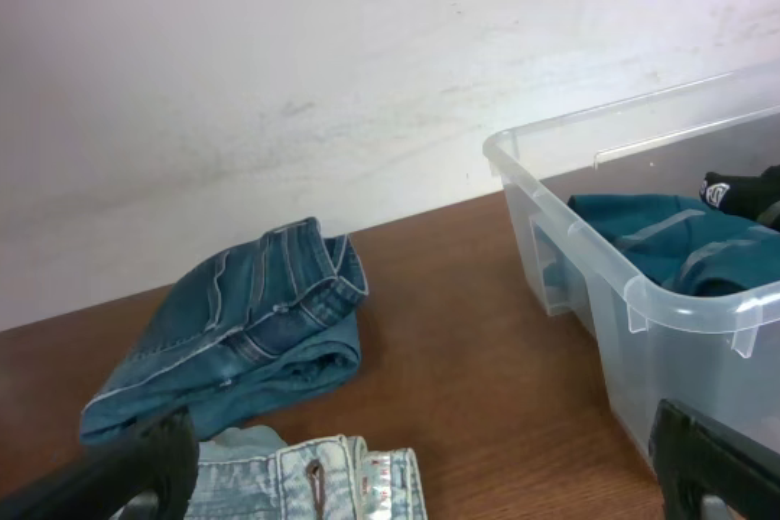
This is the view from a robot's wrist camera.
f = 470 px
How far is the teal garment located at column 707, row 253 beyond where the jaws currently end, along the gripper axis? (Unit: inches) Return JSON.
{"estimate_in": 7.1}
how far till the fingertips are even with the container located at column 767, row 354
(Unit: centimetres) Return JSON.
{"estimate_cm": 7.8}
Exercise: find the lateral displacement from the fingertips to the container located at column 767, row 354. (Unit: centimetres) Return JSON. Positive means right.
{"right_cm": 13.5}
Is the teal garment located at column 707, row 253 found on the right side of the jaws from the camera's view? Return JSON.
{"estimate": true}
